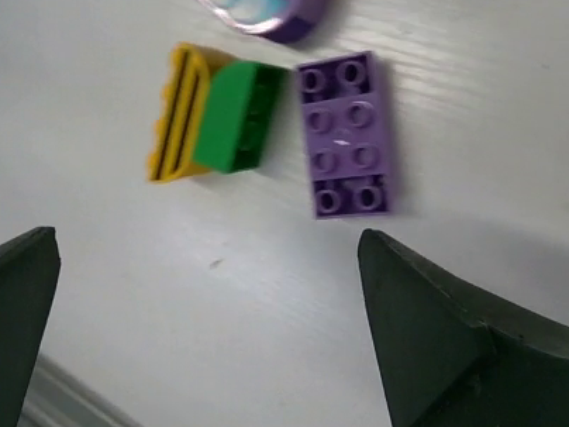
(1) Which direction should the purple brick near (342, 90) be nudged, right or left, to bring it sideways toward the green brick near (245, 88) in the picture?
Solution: left
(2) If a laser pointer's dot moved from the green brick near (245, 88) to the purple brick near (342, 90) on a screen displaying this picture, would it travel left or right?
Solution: right
